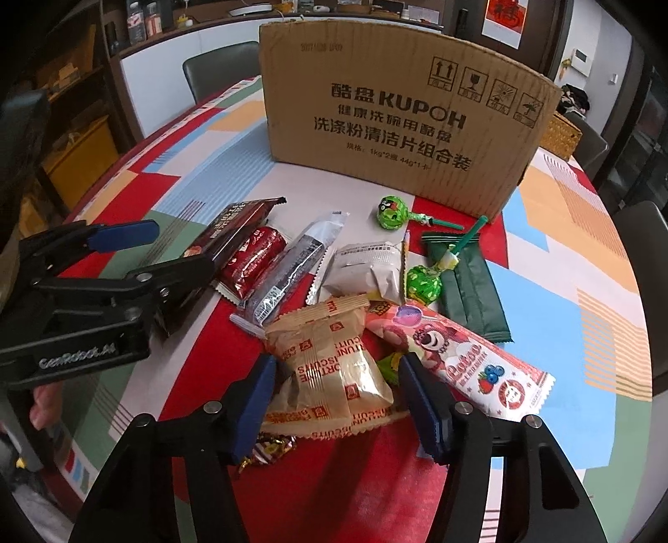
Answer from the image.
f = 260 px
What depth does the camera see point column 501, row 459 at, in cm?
Around 11.1 centimeters
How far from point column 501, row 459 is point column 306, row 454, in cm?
Around 12.2 centimeters
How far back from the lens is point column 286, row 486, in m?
Around 0.107 meters
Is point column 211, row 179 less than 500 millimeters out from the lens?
Yes
